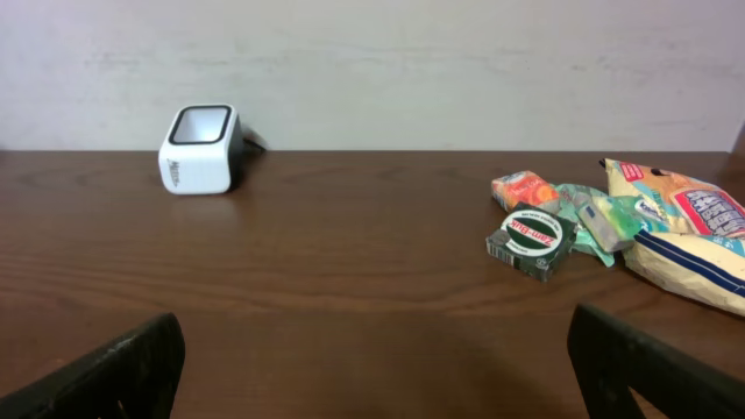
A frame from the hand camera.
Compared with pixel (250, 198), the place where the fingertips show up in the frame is lower.
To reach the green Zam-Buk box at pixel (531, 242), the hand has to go right.
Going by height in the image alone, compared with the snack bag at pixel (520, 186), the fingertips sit lower.
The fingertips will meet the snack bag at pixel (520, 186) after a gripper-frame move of 174 mm to the right, 89 mm down and 339 mm forward.
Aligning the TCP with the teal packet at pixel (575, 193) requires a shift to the right.
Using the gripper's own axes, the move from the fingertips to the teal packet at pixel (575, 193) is 232 mm to the right, 91 mm down and 325 mm forward.
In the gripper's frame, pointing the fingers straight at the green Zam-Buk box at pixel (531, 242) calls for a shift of 152 mm to the right and 107 mm down.
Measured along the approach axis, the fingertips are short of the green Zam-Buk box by 241 mm.
